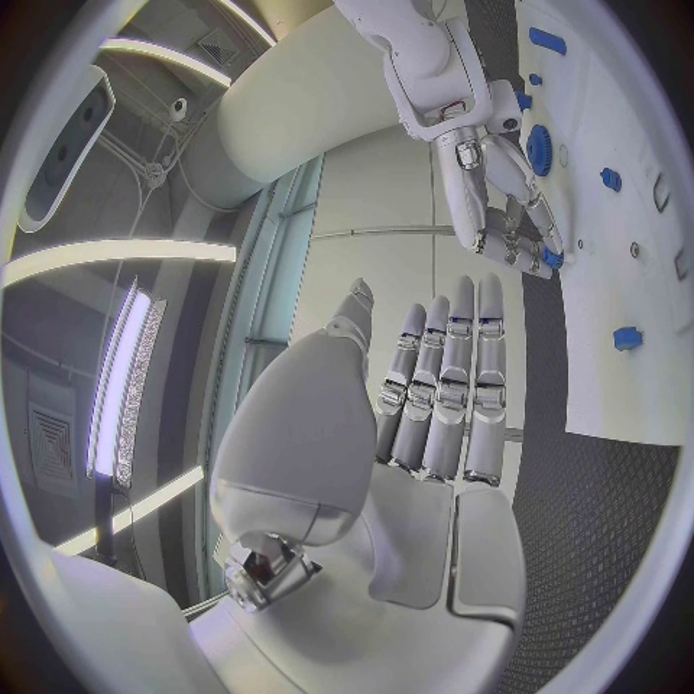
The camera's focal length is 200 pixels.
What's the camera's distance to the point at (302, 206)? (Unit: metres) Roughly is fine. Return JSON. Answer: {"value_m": 1.9}
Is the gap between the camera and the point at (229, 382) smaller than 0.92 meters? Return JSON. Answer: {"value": false}
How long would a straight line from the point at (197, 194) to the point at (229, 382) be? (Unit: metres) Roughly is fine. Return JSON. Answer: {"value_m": 1.4}
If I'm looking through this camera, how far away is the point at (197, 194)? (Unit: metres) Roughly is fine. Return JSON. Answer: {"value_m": 1.2}
